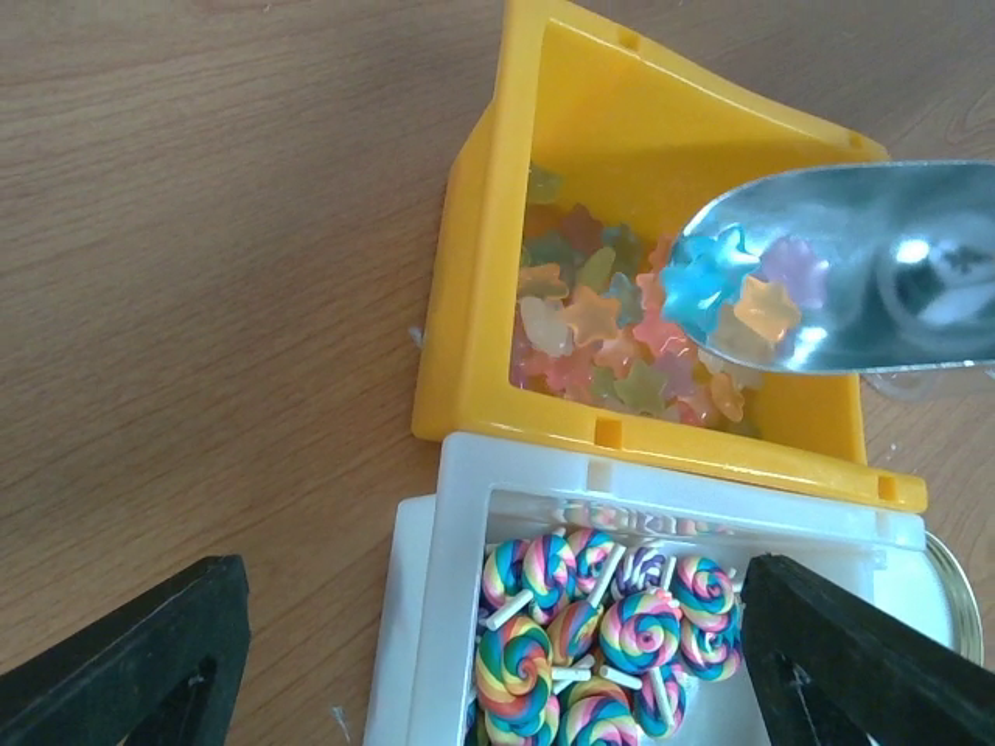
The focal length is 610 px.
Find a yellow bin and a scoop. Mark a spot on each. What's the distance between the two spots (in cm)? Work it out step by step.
Yellow bin: pixel (647, 135), depth ≈ 19.6 cm
Scoop: pixel (904, 232), depth ≈ 16.9 cm
Difference in the image plane ≈ 7.5 cm
Depth difference = 19.6 − 16.9 = 2.7 cm
Straight-line distance = √(difference in the image plane² + depth difference²) = √(7.5² + 2.7²) = 8.0 cm
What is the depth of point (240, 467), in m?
0.178
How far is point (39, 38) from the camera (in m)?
0.182
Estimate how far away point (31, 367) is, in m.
0.163
